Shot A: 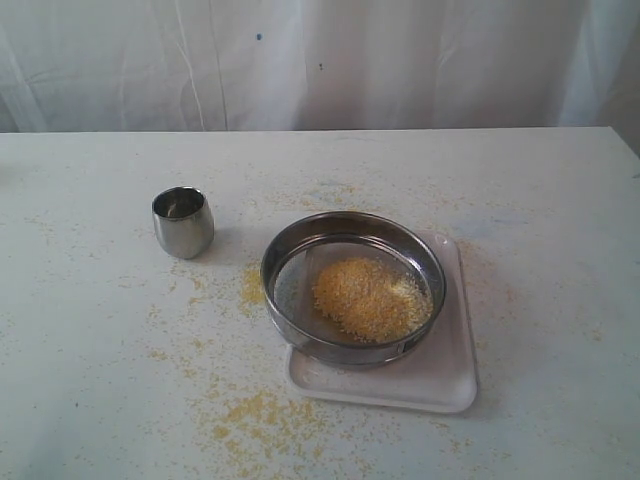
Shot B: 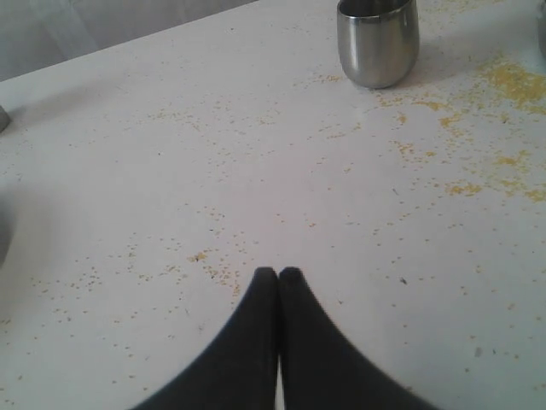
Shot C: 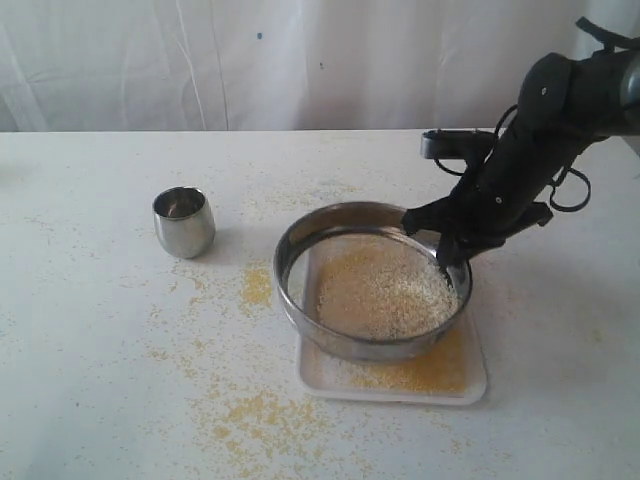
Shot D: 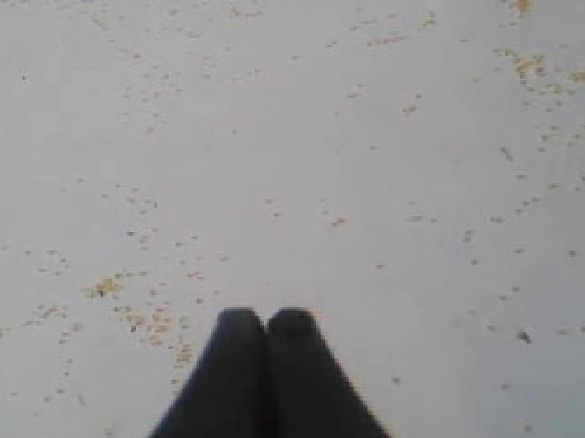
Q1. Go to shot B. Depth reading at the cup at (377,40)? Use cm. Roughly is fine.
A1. roughly 36 cm

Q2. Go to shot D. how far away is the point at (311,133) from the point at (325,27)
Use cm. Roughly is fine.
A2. roughly 7 cm

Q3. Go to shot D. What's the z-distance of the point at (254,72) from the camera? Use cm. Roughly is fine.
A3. roughly 37 cm

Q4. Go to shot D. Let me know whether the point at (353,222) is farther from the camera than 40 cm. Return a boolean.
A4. false

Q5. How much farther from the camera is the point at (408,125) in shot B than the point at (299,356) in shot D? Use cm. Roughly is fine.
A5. 26 cm

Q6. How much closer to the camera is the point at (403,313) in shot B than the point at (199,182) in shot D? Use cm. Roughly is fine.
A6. 10 cm

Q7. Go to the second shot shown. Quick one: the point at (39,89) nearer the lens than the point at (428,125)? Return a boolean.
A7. false

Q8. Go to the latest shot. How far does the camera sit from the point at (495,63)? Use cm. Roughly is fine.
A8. roughly 34 cm

